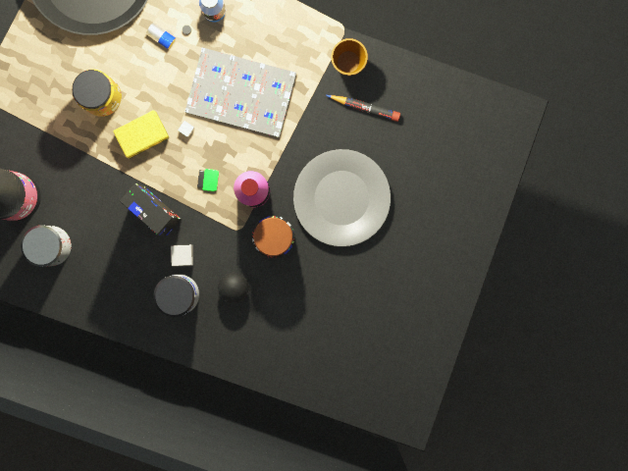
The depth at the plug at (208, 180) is 2.87 metres.
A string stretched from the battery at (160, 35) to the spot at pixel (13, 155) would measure 0.35 metres.
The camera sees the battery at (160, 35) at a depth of 2.86 metres.
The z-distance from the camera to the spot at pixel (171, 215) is 2.72 metres.
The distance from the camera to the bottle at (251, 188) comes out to 2.70 metres.
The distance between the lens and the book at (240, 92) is 2.87 metres.
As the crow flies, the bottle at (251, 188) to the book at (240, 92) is 0.25 metres.
